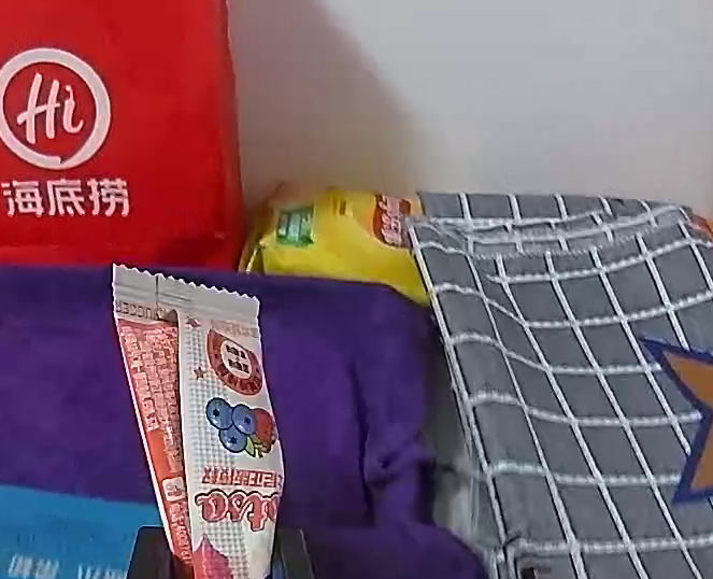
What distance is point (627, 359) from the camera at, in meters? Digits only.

0.413

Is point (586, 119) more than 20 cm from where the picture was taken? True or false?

True

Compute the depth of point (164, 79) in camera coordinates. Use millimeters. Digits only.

372

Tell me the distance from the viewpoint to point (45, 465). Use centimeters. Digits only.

32.9

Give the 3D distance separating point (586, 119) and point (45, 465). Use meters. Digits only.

0.485

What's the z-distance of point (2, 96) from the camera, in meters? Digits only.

0.372

